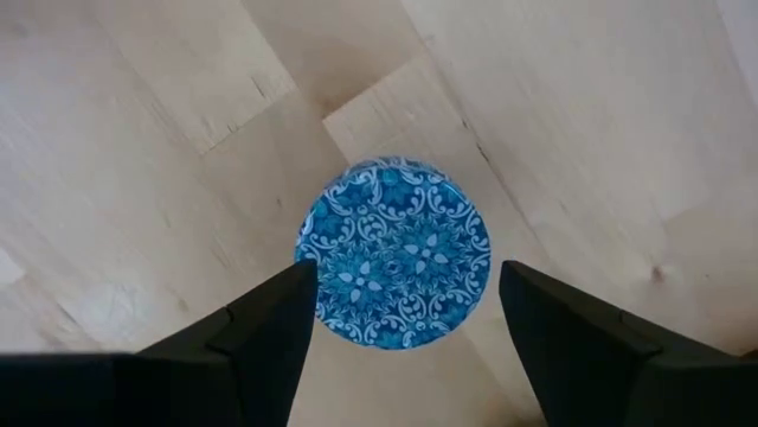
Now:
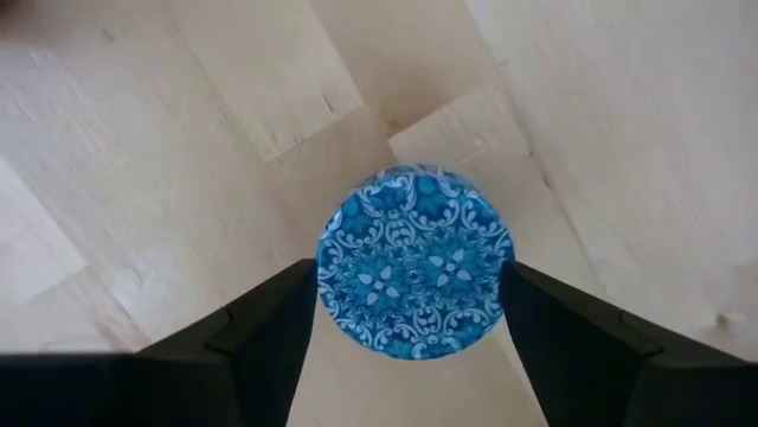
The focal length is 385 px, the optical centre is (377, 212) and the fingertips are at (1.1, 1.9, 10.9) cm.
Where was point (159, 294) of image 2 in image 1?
[107, 298]
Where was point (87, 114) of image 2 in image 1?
[7, 116]
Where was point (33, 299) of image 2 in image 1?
out of view
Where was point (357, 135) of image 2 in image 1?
[290, 119]
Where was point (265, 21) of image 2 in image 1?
[188, 10]
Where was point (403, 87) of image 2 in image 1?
[332, 67]
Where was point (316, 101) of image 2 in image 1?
[247, 88]
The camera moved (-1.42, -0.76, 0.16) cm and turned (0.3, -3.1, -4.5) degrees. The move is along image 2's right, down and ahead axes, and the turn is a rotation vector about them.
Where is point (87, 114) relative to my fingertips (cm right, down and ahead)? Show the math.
Match in image 1: (7, 116)
Lens distortion: small
With the camera's turn undone = (7, 116) rotated by (-0.3, 3.1, 4.5) degrees = (54, 96)
Parallax in x = 54 - 87 = -33 px
Pixels from centre = 54 - 377 = -323 px
Depth = (focal length * move right - pixels from centre * move ahead) / parallax = (385 * (-1.42) - (-323) * 0.16) / (-33) = (-546.7 - (-51.68)) / (-33) = -495.02 / (-33) = 15.0 cm
Right of the camera = (x - centre x) * depth / focal length = (87 - 377) * 15.0 / 385 = -11.3 cm
Down from the camera = (y - centre y) * depth / focal length = (114 - 212) * 15.0 / 385 = -3.8 cm
Offset = (right, down, depth) - fingertips = (-11.3, -3.8, 15.0) - (1.1, 1.9, 10.9) = (-12.4, -5.7, 4.1) cm
If I closed now, would that point be between the fingertips? no
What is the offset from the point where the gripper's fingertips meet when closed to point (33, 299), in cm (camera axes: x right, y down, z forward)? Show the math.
Match in image 1: out of view, so can't triangulate
Estimated depth: about 17.4 cm
Right of the camera: about -15.7 cm
Down from the camera: about 4.0 cm
Offset = (right, down, depth) - fingertips = (-15.7, 4.0, 17.4) - (1.1, 1.9, 10.9) = (-16.8, 2.1, 6.5) cm
If I closed now, would that point be between the fingertips? no
